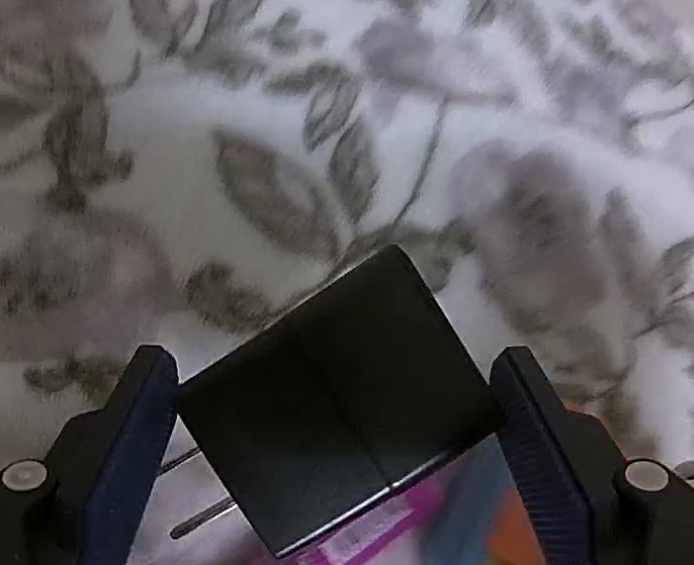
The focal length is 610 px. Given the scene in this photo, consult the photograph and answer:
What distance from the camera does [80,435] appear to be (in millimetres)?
85

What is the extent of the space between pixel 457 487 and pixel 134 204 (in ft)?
0.433

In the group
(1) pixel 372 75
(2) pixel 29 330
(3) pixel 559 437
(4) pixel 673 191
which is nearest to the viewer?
(3) pixel 559 437

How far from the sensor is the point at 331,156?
20.3 cm

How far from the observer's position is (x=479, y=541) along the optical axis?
0.162 metres

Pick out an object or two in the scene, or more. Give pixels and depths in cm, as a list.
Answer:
- floral blanket [36,156]: 17.4 cm
- black plug charger [332,414]: 10.5 cm

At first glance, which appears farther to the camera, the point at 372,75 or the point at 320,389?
the point at 372,75

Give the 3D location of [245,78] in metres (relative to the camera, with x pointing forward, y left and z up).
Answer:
(0.203, 0.036, 0.071)

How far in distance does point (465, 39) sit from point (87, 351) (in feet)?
0.622

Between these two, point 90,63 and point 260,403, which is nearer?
point 260,403

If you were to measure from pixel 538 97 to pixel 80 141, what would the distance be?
7.12 inches

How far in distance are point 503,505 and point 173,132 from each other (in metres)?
0.155

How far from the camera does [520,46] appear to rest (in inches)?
9.67

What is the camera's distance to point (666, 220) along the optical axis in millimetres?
240

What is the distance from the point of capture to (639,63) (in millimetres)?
268

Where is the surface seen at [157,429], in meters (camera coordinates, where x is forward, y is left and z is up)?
(0.101, 0.033, -0.027)

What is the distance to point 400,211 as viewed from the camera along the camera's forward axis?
8.06 inches

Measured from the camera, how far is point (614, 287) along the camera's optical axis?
0.222 m
